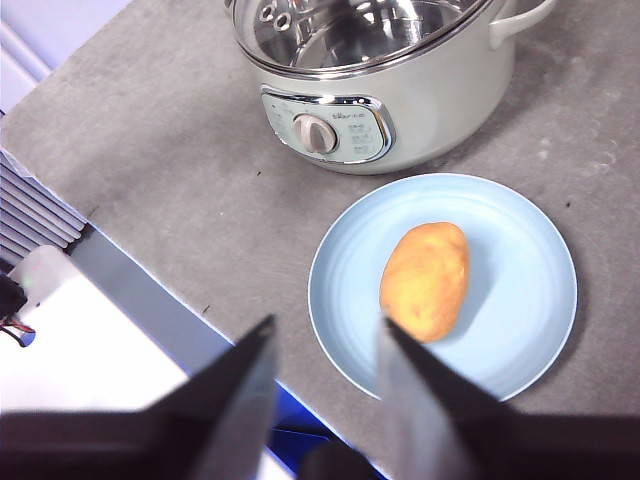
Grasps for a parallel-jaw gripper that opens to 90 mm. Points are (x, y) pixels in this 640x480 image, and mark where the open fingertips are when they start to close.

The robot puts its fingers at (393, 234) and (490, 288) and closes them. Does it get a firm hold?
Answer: Yes

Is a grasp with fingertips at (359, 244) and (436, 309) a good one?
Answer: No

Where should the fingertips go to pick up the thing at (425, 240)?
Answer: [[378, 261], [482, 298]]

